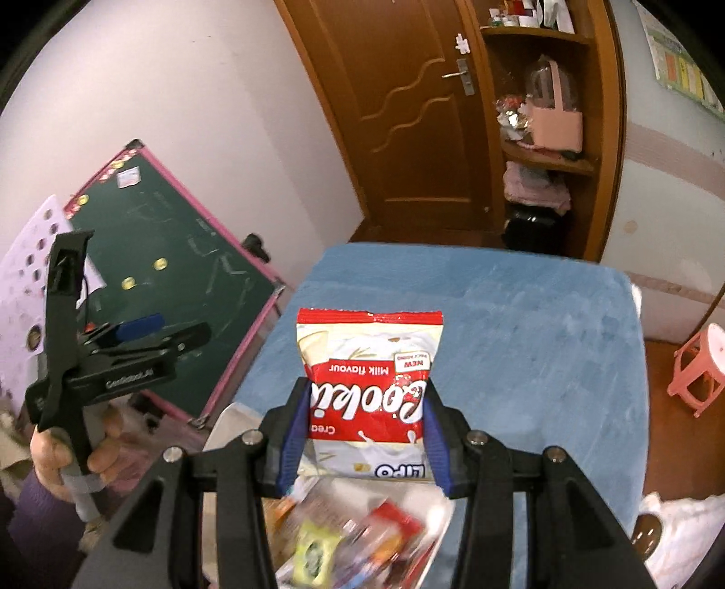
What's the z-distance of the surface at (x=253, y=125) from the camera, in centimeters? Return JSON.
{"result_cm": 91}
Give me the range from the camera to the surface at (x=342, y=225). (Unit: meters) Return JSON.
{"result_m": 1.62}
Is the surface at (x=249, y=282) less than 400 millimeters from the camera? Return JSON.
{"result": false}
